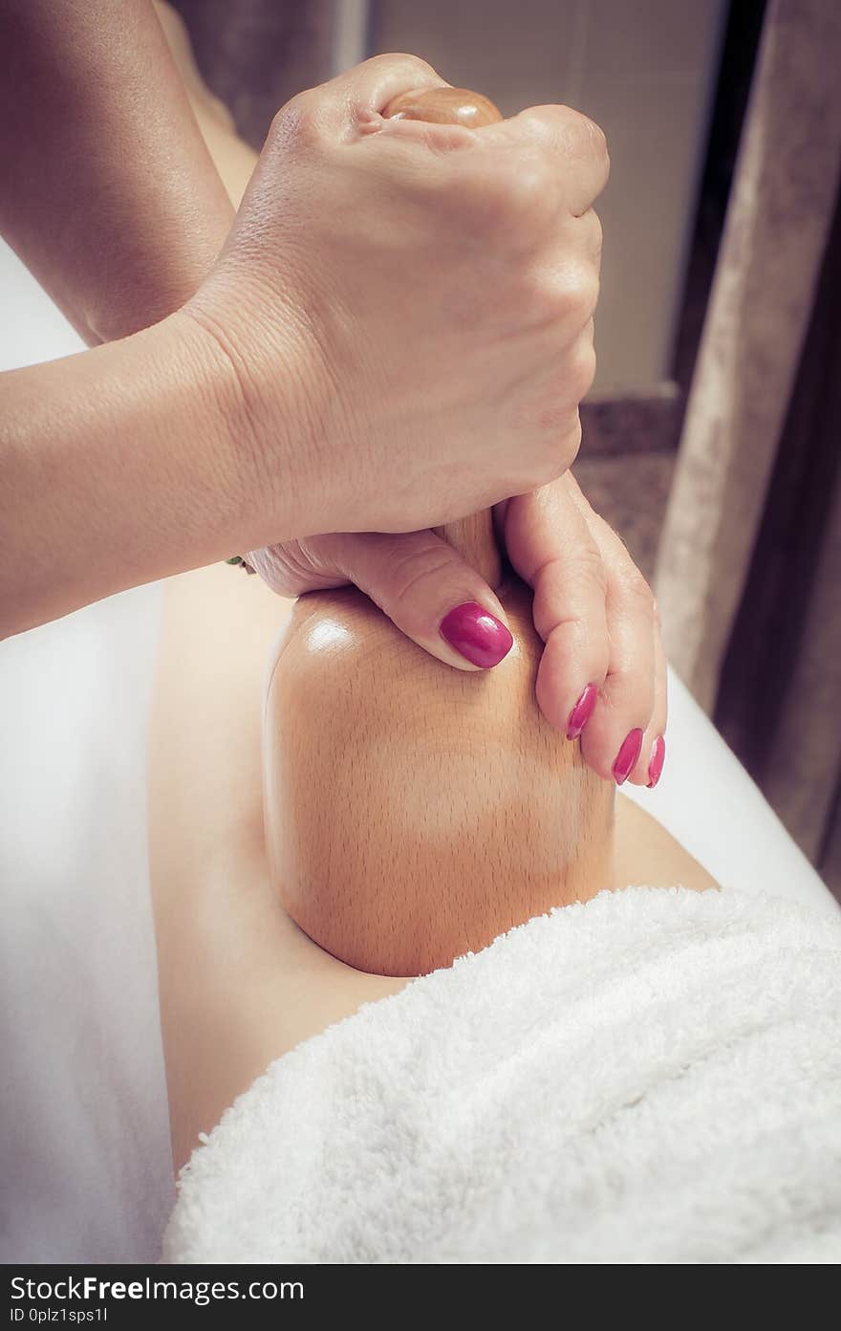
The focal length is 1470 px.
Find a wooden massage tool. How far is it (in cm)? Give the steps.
Location: (423, 767)
Opposite edges: (417, 95), (423, 973)
Size in the image = sqrt((423 - 417)^2 + (973 - 95)^2) = 878 px
Real size ≈ 18.0 cm
Distance from the camera = focal length * real size / size in the image = 1470 * 18.0 / 878 = 30.1 cm
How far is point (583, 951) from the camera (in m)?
0.292
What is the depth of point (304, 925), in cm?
32.5
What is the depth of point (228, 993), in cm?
32.1
